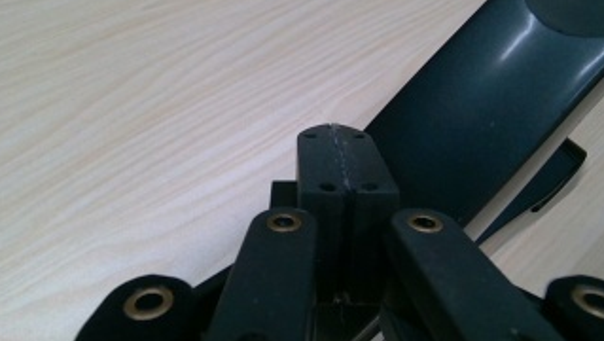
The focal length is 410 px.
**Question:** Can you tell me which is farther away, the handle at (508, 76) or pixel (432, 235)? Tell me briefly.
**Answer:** The more distant is the handle at (508, 76).

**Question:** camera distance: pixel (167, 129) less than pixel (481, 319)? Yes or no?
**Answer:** No

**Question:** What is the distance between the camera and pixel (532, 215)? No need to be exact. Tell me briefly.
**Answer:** I'd estimate 9 in.

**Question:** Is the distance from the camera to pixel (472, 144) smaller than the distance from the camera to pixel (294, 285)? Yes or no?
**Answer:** No

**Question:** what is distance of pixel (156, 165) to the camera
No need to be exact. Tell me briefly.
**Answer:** 9 in, roughly.

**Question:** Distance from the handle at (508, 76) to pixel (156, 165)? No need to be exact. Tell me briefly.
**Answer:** approx 7 in

